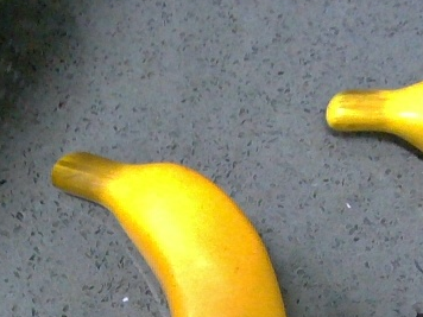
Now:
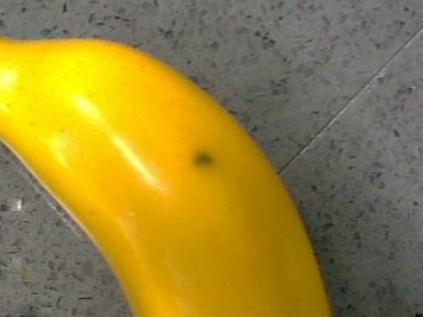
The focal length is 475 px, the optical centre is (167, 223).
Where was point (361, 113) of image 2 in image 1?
out of view
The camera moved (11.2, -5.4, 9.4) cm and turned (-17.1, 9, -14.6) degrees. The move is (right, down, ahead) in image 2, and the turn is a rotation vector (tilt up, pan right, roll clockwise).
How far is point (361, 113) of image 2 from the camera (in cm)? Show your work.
Same point in image 1: out of view, so can't triangulate
Depth by eye: about 12.3 cm
